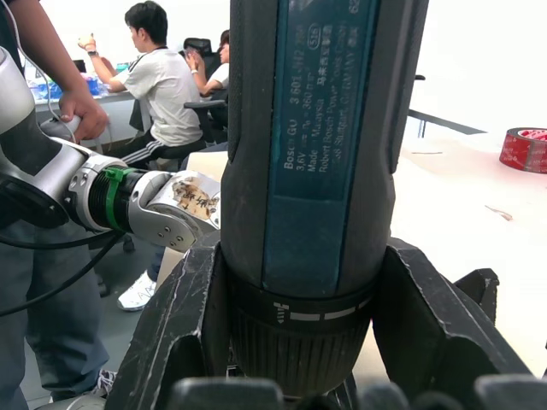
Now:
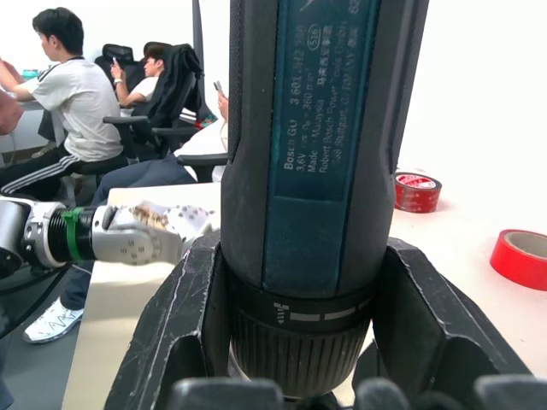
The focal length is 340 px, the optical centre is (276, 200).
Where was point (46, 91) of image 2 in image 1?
[135, 81]
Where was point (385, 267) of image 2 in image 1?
on the gripper
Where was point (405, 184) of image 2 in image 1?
[530, 139]
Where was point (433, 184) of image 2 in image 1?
out of view
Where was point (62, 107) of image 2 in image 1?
[149, 95]
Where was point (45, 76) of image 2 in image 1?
[134, 66]
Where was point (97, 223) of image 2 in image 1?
moved
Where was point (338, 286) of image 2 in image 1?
on the gripper
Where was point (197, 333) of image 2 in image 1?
on the gripper
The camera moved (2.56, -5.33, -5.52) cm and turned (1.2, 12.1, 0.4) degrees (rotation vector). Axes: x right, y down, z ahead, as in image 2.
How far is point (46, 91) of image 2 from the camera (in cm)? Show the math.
Same point in image 1: (135, 81)
Lens distortion: small
Corrected for the turn = (135, 81) rotated by (-1.2, -12.1, -0.4) degrees = (42, 76)
Parallax in y = 76 - 91 = -15 px
Pixels from centre = 76 - 200 = -124 px
Depth = (focal length × move down - pixels from centre × move ahead) / parallax = (340 × (-5.33) - (-124) × (-5.52)) / (-15) = (-1812.2 - 684.48) / (-15) = -2496.68 / (-15) = 166.4 cm
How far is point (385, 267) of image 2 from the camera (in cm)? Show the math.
Same point in image 1: it moves with the camera, so can't triangulate
Depth by eye ≈ 7.8 cm
